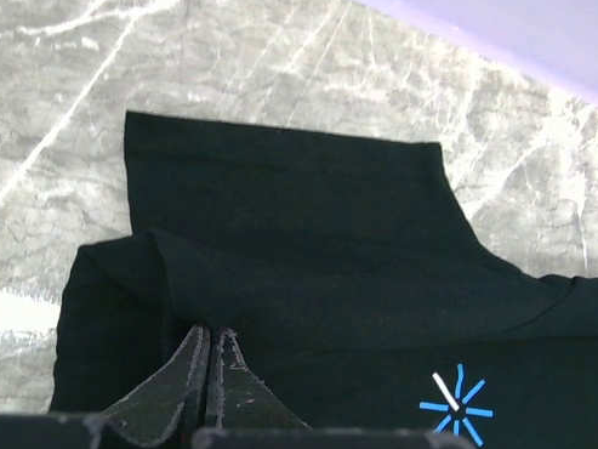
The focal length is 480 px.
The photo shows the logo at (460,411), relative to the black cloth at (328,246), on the right.
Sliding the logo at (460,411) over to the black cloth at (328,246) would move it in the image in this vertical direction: up.
